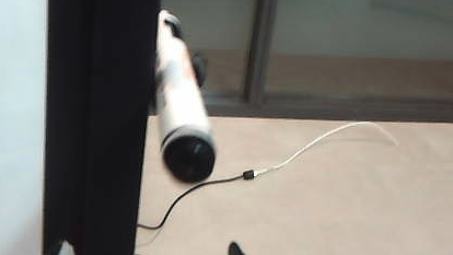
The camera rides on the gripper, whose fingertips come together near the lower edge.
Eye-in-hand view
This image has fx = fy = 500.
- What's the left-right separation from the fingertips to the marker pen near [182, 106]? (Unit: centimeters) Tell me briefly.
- For the marker pen near [182, 106]: 0.3 cm to the right.
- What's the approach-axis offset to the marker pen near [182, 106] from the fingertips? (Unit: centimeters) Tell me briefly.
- About 6.0 cm.
